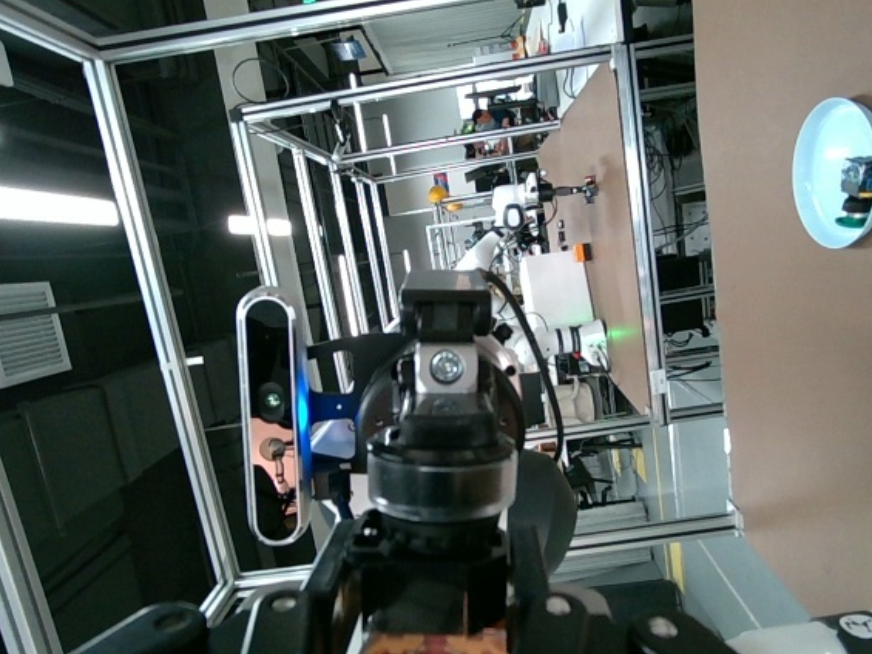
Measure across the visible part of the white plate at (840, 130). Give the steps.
True size ≈ 17.8 cm
Edges: (841, 99), (841, 247)
Apparent size = 247 − 99 = 148 px
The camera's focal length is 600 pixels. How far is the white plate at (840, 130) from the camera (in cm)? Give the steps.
Distance = focal length × true size / apparent size = 600 × 17.8 / 148 = 72.2 cm
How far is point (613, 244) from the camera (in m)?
2.185
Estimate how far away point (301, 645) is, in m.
0.105
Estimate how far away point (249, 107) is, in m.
1.818
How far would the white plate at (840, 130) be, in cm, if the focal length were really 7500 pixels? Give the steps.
Distance = focal length × true size / apparent size = 7500 × 17.8 / 148 = 902.0 cm
